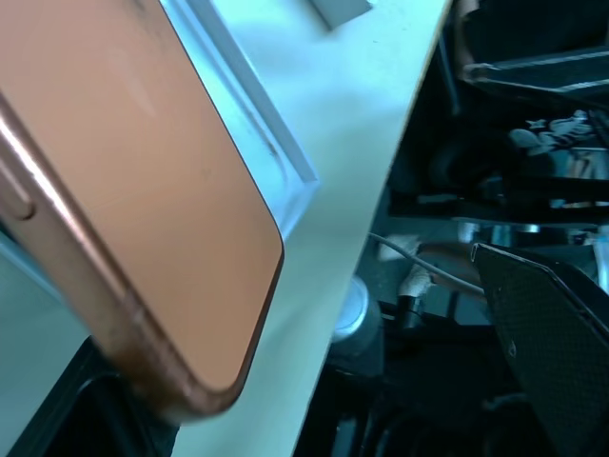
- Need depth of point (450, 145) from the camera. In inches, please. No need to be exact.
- About 33 inches
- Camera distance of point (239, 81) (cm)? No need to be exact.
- About 15 centimeters
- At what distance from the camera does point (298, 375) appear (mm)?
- About 180 millimeters
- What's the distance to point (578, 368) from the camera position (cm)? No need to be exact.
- About 6 centimeters
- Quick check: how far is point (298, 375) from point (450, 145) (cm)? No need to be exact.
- About 78 centimeters
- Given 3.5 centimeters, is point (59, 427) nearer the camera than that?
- No
